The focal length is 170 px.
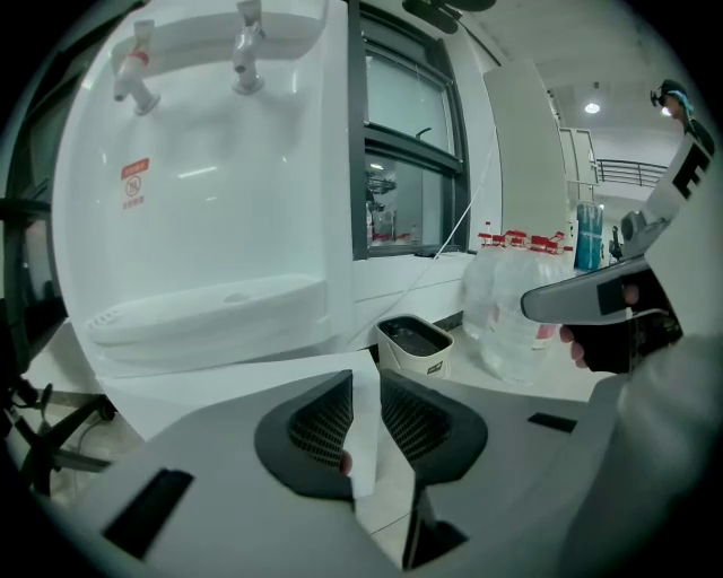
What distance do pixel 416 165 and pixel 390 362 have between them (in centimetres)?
120.0

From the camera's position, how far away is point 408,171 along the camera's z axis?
1.004 metres

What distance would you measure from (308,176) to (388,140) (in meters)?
0.935

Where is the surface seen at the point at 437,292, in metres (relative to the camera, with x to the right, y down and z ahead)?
(0.330, 0.020, 0.729)

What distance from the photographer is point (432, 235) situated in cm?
130.1

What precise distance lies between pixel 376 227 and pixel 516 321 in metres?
0.863

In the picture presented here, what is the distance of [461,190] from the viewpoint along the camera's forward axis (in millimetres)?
1098

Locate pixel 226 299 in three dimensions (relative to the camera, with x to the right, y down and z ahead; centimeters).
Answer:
(-9.4, 0.8, 9.8)

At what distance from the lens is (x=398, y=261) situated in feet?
2.655

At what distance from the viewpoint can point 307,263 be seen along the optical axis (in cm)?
14.2

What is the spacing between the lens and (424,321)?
1.915 feet

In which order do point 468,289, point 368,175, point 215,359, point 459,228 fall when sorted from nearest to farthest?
point 215,359
point 468,289
point 368,175
point 459,228

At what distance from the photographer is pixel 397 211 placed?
1069 millimetres

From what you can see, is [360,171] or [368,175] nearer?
[360,171]

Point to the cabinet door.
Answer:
(226, 390)

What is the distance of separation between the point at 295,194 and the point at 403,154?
105.5 cm

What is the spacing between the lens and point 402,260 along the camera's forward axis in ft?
2.696

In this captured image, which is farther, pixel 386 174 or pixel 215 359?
pixel 386 174
